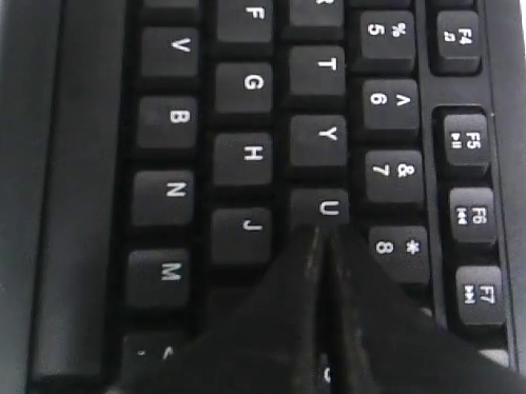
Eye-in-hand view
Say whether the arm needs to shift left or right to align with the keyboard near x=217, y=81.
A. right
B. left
B
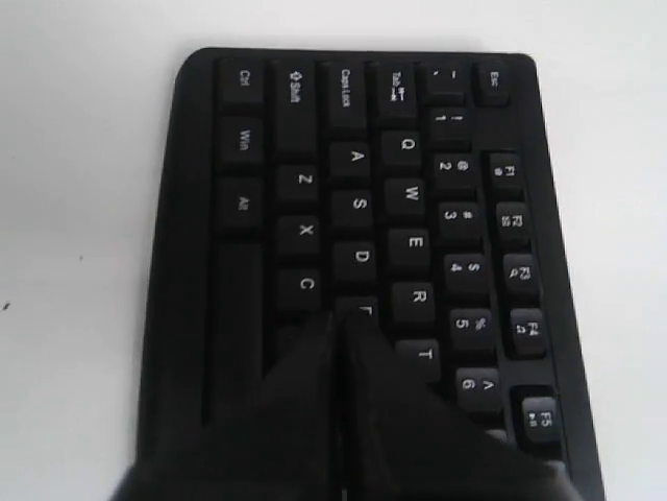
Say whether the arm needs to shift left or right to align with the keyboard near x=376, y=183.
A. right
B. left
A
